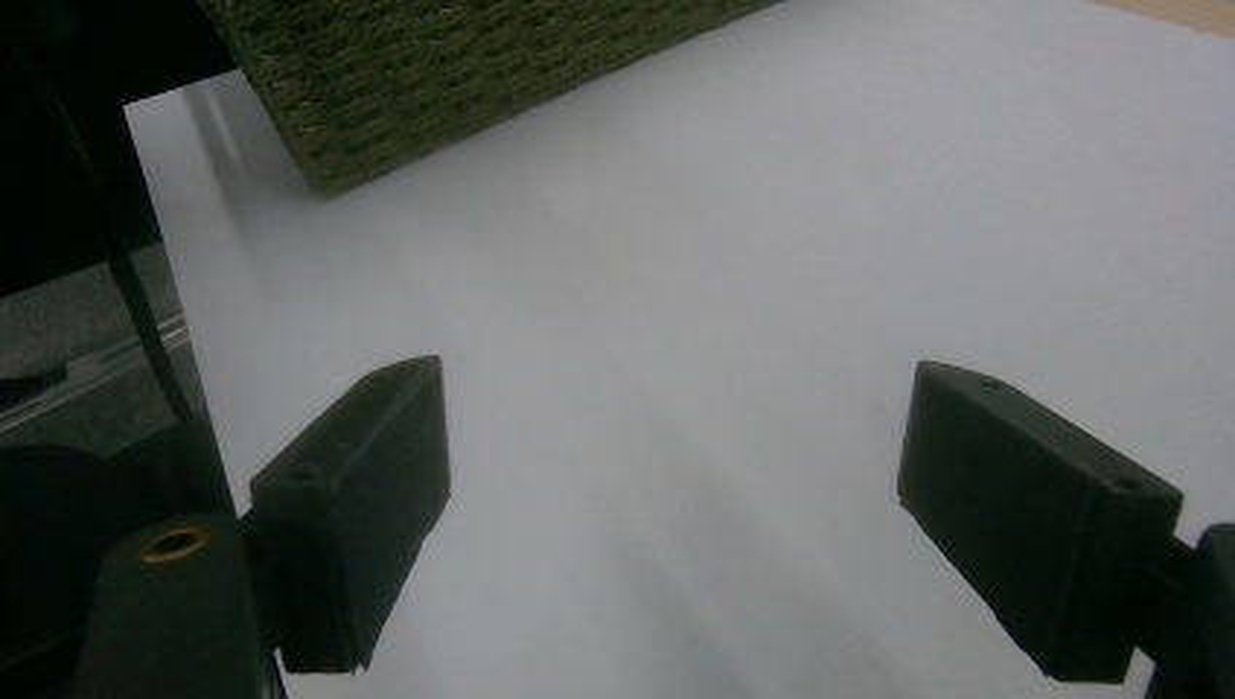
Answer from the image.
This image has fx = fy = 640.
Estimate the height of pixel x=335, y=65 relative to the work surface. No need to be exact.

6 cm.

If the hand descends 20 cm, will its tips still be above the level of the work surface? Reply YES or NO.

NO.

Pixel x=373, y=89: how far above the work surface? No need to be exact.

4 cm.

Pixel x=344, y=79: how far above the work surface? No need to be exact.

5 cm.

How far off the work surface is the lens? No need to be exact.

19 cm.

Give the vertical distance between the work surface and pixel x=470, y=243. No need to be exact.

0 cm.

